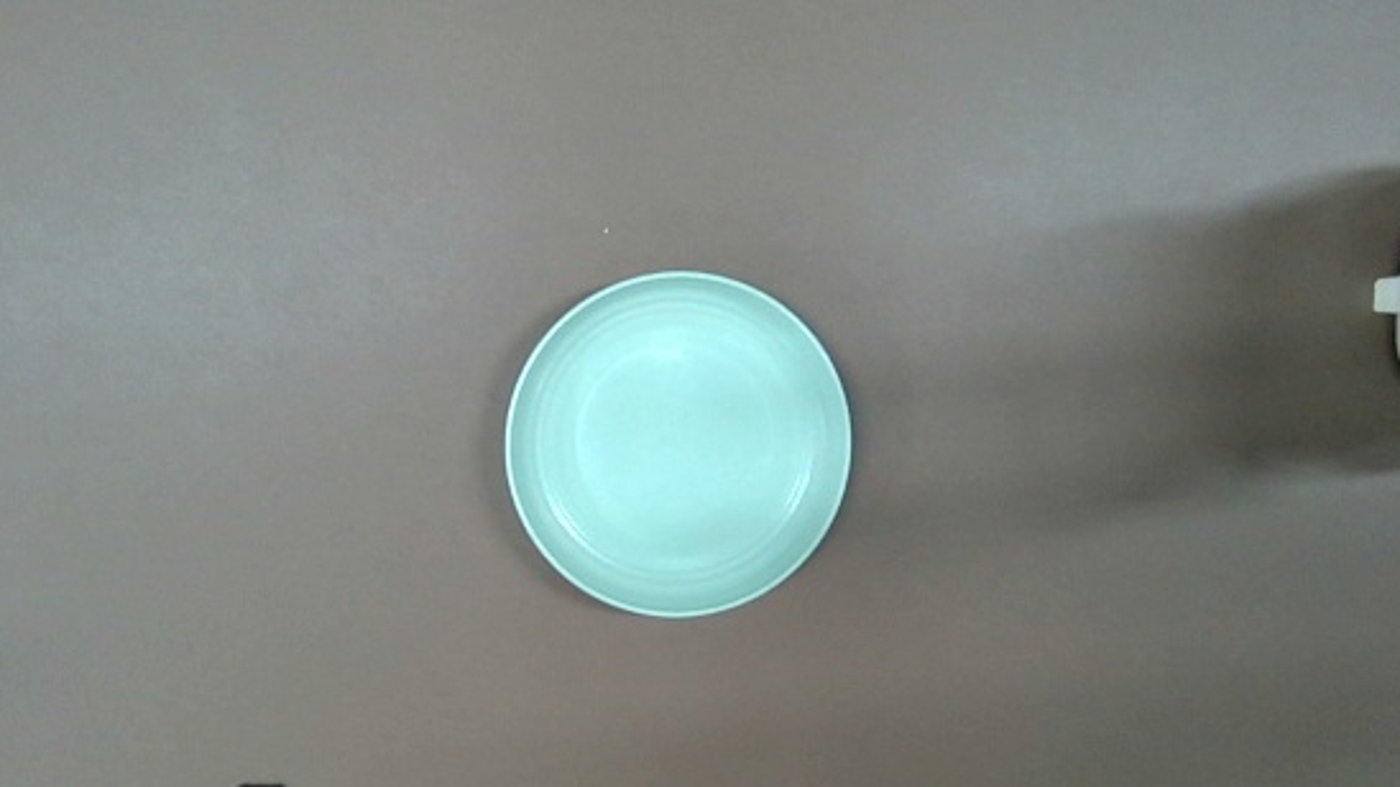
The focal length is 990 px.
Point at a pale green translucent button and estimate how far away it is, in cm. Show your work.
Pixel: (678, 427)
Edge pixels: (556, 566), (800, 322)
Size in pixels = sqrt((800 - 556)**2 + (566 - 322)**2) = 345 px
Actual size ~ 18.6 cm
Depth = focal length * actual size / size in pixels = 990 * 18.6 / 345 = 53.4 cm
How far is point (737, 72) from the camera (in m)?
0.519
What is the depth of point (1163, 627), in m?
0.561
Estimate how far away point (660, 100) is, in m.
0.521
